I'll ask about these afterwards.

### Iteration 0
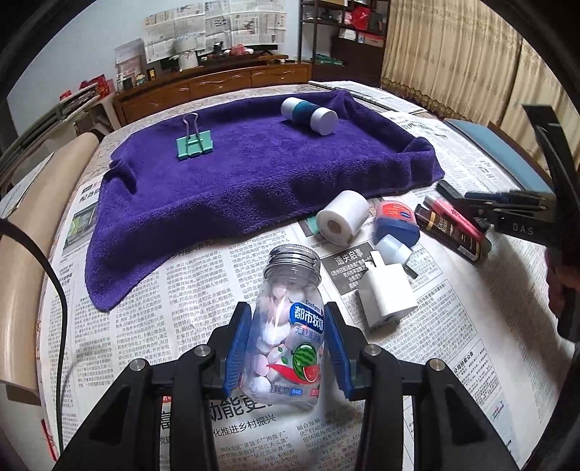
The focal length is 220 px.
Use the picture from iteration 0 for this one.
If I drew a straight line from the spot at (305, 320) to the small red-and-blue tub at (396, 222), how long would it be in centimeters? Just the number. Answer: 10.1

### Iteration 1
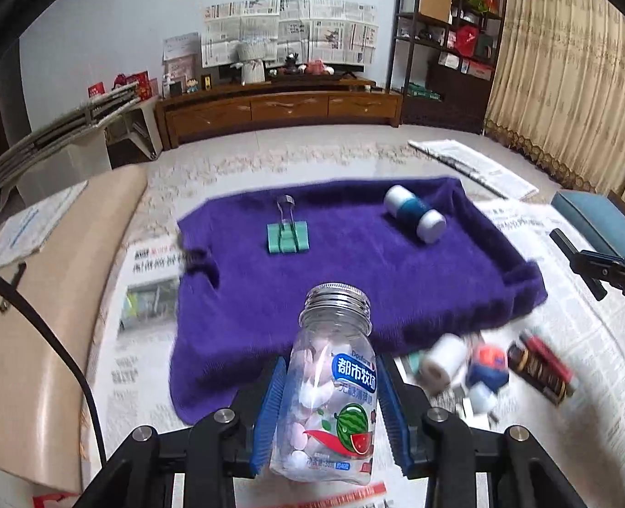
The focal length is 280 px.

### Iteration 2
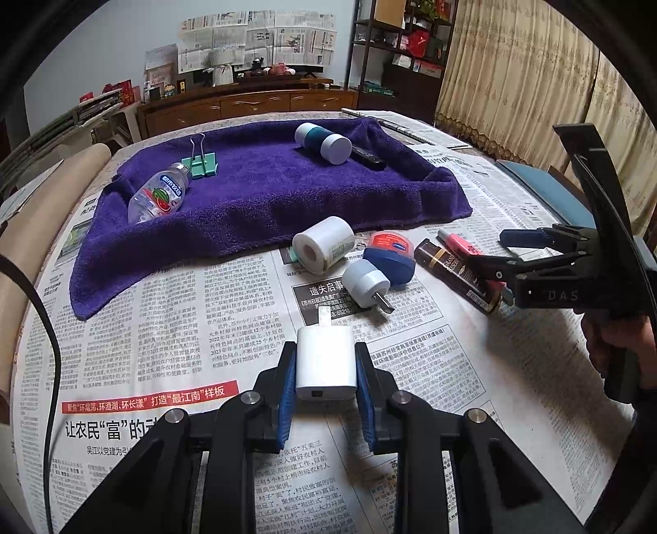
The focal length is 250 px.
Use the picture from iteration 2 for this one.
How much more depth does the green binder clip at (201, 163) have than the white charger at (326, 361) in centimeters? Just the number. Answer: 13.5

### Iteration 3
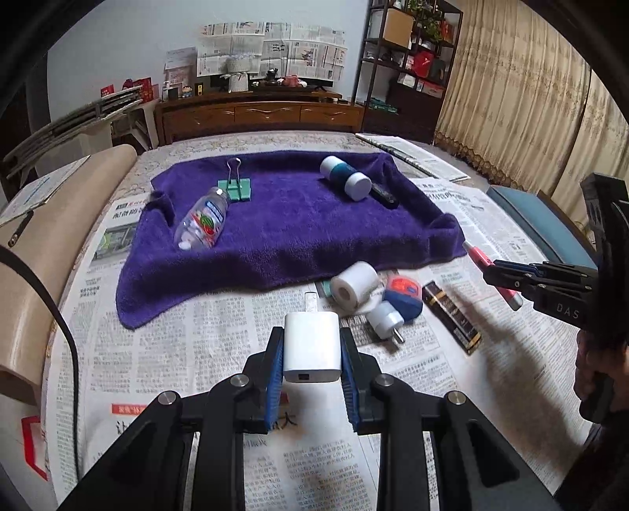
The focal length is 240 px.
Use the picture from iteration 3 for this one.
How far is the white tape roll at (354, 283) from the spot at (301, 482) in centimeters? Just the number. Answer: 14.6
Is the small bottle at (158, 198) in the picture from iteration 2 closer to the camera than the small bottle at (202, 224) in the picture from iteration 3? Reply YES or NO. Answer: YES
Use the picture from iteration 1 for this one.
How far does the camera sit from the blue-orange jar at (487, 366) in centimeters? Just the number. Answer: 17.6
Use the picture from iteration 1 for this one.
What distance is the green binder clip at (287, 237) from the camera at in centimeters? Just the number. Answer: 29.1
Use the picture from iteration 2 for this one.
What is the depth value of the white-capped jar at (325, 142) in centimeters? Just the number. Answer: 25.2
